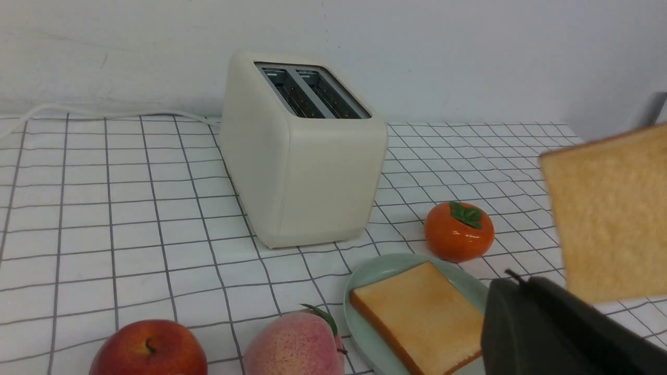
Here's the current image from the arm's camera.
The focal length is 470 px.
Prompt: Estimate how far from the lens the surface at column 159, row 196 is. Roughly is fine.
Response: 57 cm

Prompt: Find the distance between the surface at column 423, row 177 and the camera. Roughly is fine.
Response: 76 cm

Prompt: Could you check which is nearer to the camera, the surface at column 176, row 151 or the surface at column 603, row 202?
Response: the surface at column 603, row 202

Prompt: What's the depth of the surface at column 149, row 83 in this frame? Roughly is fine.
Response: 70 cm

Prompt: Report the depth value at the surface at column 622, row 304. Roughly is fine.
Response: 58 cm

